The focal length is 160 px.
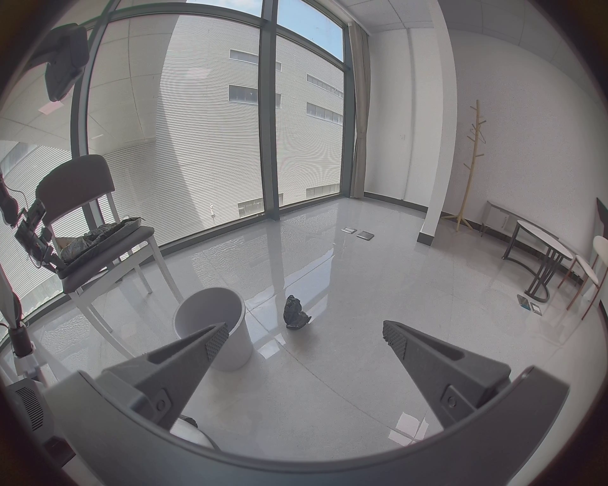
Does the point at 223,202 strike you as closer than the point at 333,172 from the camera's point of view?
Yes

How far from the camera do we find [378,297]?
0.757 meters

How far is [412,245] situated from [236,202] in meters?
1.611

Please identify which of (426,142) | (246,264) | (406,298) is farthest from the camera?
(426,142)

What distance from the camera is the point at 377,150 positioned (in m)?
2.225

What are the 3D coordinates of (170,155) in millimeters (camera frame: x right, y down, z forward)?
(-975, -643, 896)

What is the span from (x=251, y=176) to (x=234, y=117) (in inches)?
22.38

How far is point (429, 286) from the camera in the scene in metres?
0.797

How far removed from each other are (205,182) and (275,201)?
67.3 cm

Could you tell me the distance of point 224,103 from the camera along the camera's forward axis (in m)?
1.013

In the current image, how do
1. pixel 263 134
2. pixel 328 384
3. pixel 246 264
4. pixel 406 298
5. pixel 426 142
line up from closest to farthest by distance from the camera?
pixel 328 384 → pixel 406 298 → pixel 246 264 → pixel 263 134 → pixel 426 142

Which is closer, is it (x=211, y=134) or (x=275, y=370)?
(x=275, y=370)

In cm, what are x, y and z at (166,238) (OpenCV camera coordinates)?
(-108.5, -3.8, 105.9)

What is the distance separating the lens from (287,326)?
0.615 metres

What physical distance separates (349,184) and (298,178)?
3.305 ft

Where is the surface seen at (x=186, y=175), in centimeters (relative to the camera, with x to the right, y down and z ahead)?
(-90.3, -52.1, 104.3)

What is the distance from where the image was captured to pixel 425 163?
1830 millimetres

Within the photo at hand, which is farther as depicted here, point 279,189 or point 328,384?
point 279,189

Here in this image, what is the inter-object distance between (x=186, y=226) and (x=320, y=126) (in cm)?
192.6

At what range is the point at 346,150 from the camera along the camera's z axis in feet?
7.465

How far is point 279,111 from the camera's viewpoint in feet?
4.502

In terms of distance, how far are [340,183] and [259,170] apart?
1.502 meters

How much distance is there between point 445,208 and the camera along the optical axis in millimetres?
1836
